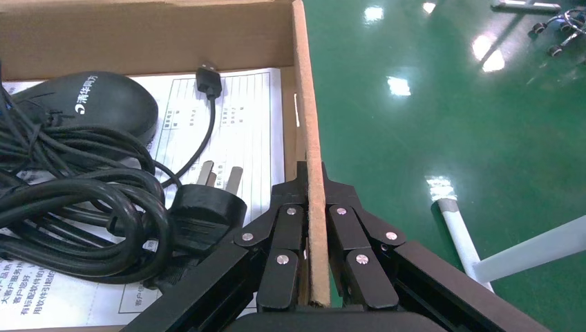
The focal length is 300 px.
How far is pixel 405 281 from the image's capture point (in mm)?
92

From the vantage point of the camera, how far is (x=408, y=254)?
0.293 feet

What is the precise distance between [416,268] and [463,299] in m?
0.014

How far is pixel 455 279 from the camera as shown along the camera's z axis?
7.9 cm

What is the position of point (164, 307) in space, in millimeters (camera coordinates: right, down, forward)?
(-31, 33, 72)

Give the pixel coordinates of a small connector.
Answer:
(209, 82)

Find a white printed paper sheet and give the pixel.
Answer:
(235, 117)

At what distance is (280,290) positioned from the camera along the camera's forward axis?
0.076 metres

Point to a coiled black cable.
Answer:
(75,214)

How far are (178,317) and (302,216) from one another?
5.4 cm

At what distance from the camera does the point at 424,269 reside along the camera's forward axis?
8.3 centimetres

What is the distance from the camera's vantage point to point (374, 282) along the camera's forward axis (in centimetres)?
7.7

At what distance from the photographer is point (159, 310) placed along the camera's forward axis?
7.1cm

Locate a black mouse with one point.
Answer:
[89,103]

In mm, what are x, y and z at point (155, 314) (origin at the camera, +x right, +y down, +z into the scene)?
(-33, 34, 70)

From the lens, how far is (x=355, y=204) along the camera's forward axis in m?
0.117
